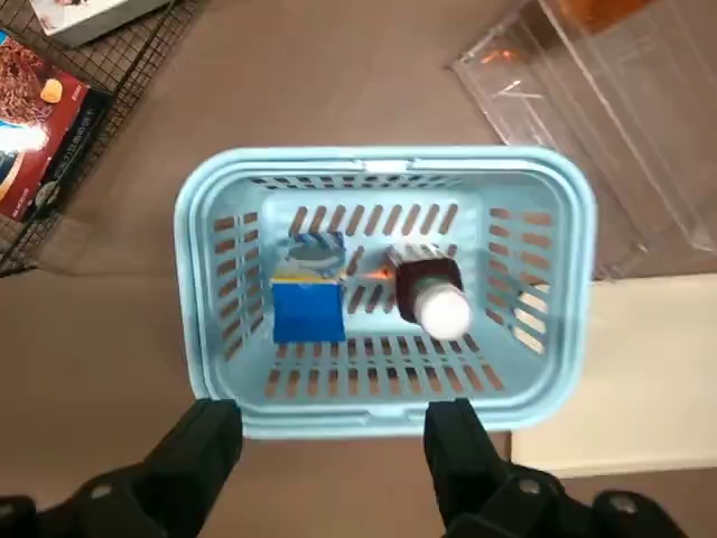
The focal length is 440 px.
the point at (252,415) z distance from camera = 36.4 centimeters
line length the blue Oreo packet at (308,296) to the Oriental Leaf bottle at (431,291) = 9.2 centimeters
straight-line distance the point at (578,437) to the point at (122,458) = 59.8 centimeters
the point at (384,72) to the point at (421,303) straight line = 28.6 centimeters
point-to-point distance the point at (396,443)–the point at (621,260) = 36.5 centimeters
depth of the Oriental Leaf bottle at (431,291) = 32.4 centimeters
